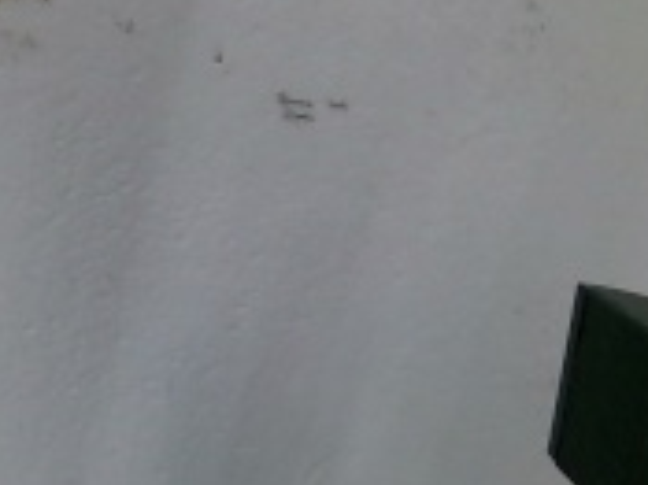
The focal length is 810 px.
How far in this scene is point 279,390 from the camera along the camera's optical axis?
0.659 feet

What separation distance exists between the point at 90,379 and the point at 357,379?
6.7cm

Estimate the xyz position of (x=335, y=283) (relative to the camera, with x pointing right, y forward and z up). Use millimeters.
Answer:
(2, 197, -10)

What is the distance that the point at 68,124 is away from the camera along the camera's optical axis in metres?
0.188

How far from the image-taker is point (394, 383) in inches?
7.95

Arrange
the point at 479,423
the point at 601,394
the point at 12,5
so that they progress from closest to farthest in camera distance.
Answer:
the point at 601,394
the point at 12,5
the point at 479,423

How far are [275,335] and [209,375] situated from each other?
2.0 cm

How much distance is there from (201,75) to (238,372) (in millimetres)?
72

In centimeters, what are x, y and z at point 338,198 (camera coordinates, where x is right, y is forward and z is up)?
(0.3, 19.4, 1.0)

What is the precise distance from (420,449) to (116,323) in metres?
0.083

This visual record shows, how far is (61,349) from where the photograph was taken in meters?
0.197

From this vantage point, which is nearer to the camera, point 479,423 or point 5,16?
point 5,16

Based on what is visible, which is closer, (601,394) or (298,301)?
(601,394)

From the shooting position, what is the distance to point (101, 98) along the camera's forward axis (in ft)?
0.615

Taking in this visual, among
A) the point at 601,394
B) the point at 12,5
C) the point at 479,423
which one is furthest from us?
the point at 479,423

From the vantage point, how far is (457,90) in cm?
19.2

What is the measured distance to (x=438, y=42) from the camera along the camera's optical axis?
0.623 ft

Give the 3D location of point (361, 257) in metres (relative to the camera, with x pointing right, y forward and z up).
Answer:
(0.008, 0.197, -0.004)

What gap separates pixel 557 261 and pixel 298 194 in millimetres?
62

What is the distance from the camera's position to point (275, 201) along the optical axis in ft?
0.635

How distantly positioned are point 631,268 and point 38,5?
0.493 feet

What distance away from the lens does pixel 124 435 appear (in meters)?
0.201

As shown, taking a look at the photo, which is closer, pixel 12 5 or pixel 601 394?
pixel 601 394
